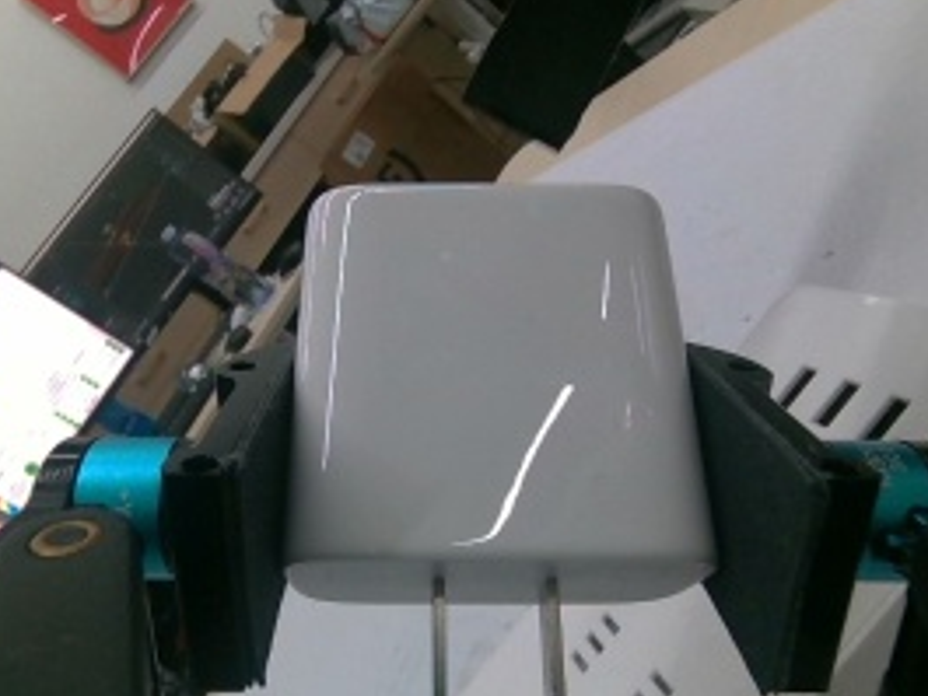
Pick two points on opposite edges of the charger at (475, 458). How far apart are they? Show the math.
Physical size ≈ 4.2 cm
Opposite edges: (292, 458), (698, 458)
Size in pixels = 698 − 292 = 406 px
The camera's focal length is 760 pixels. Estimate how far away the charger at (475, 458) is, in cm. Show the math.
Distance from the camera = focal length × physical size / size in pixels = 760 × 4.2 / 406 = 7.9 cm
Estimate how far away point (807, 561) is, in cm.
6.3
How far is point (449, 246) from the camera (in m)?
0.09
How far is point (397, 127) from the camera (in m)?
2.66
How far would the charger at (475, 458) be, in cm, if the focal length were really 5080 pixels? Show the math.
Distance from the camera = focal length × physical size / size in pixels = 5080 × 4.2 / 406 = 52.6 cm
